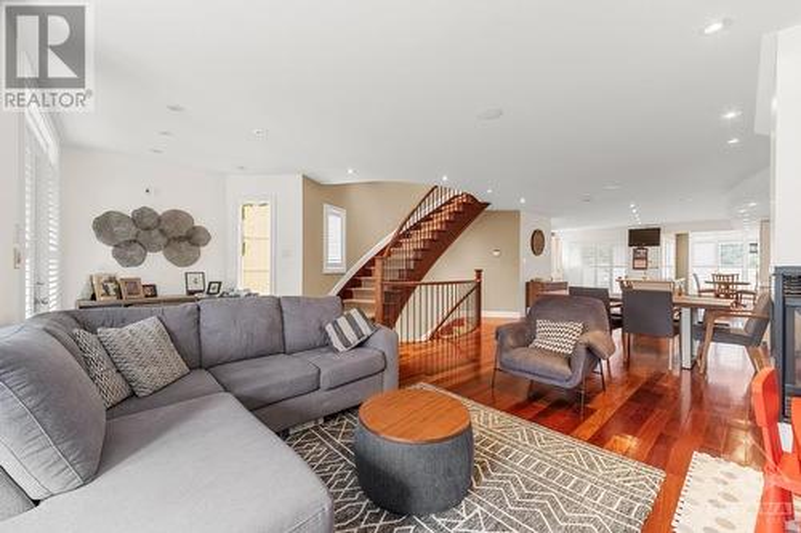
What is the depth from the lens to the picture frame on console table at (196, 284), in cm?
469.9
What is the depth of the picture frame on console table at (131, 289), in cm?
417.6
